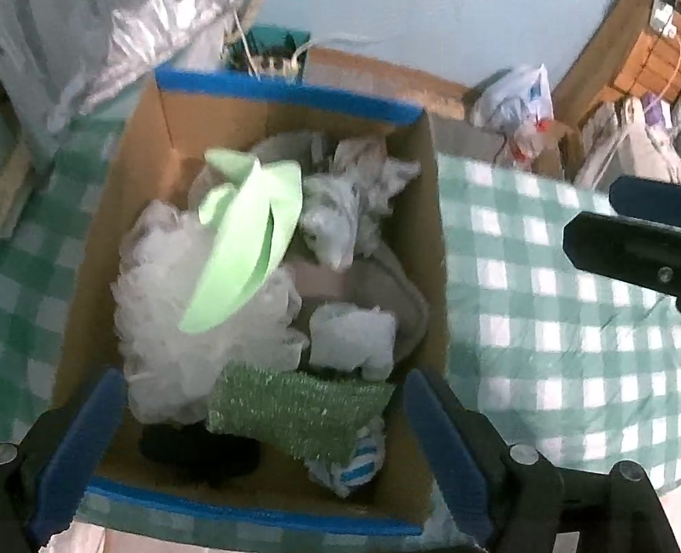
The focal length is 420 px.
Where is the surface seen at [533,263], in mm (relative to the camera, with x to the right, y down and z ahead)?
(209, -11, 418)

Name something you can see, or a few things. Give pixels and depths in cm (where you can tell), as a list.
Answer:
- white mesh sponge (169, 328)
- blue-striped sock (364, 464): 27.2 cm
- cardboard box (429, 232): 28.6 cm
- light green cloth (244, 246): 20.8 cm

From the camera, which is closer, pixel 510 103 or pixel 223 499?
pixel 223 499

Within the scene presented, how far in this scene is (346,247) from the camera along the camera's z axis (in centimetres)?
25.4

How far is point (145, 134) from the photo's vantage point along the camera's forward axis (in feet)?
0.948

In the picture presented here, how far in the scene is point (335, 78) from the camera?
4.427 ft

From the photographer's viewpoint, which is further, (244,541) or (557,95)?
(557,95)

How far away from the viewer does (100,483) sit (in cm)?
18.1

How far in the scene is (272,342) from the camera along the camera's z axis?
0.781 feet

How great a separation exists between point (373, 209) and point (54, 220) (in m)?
0.289

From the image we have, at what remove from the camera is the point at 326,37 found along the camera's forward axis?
1.258m

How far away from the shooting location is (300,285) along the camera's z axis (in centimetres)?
27.4

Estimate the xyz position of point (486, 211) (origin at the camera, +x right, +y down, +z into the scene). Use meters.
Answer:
(0.158, -0.066, 0.426)

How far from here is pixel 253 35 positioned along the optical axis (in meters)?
1.216

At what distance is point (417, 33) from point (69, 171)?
1.243 m

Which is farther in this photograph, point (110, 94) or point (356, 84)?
point (356, 84)

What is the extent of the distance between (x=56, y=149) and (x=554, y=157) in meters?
1.325

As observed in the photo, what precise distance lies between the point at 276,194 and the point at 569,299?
35.1cm
